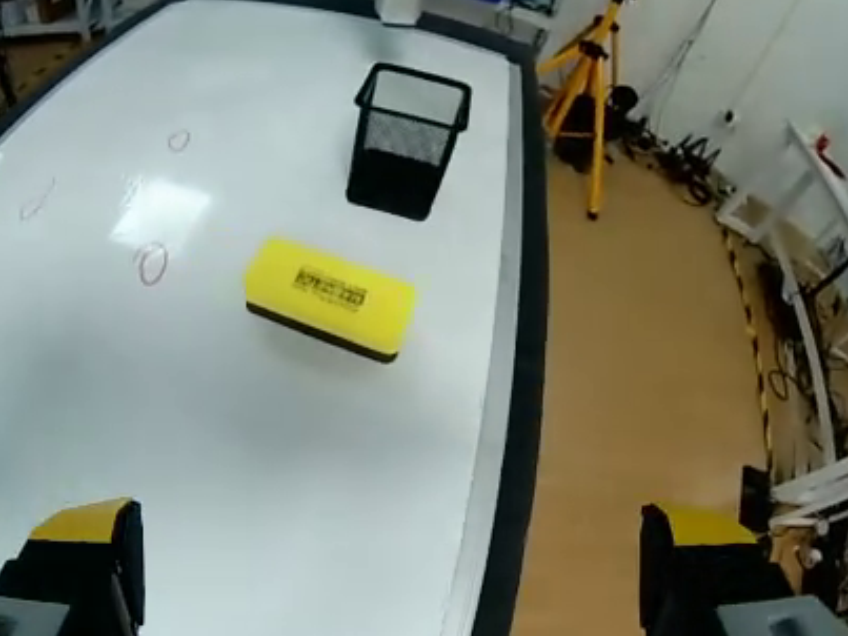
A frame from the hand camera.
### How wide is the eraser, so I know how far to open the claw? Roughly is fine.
5 cm

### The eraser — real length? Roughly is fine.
11 cm

